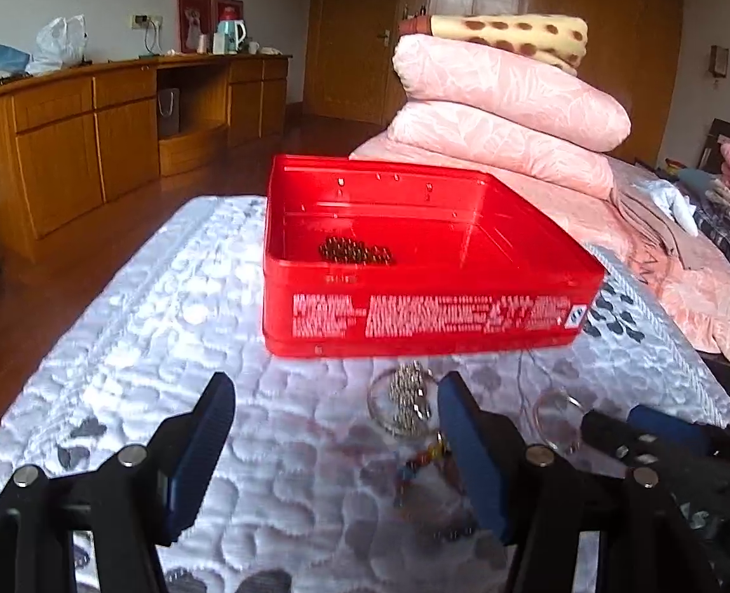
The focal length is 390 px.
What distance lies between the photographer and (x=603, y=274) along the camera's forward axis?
9.99 inches

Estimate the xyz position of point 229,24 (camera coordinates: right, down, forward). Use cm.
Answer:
(-79.7, -164.9, 184.3)

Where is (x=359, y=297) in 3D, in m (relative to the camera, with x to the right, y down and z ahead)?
(-0.003, 0.001, 0.223)

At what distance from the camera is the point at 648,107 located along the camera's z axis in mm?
2507

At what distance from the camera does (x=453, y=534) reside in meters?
0.157

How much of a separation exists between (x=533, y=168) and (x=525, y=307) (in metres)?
0.817

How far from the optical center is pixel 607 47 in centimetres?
238.0

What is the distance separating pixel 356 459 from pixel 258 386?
0.073m

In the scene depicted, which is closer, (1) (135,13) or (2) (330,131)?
(1) (135,13)

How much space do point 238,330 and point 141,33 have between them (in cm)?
237.3

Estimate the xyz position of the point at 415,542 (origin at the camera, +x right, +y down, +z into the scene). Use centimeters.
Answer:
(2.5, 11.3, 15.3)

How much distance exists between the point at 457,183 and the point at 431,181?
1.29 inches

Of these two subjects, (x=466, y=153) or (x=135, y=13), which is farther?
(x=135, y=13)

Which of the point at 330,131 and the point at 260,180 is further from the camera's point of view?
the point at 330,131

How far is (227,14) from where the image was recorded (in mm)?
2158

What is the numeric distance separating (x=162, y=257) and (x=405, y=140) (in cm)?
81.9

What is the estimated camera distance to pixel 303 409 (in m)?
0.212

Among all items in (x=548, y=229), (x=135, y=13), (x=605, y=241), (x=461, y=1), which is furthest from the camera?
(x=461, y=1)

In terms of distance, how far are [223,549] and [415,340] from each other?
168 mm

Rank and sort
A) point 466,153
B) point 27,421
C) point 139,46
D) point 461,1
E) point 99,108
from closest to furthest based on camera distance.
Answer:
point 27,421 < point 466,153 < point 99,108 < point 139,46 < point 461,1

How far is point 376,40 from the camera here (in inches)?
130.79

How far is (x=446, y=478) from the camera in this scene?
184 mm

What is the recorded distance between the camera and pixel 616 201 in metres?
0.879
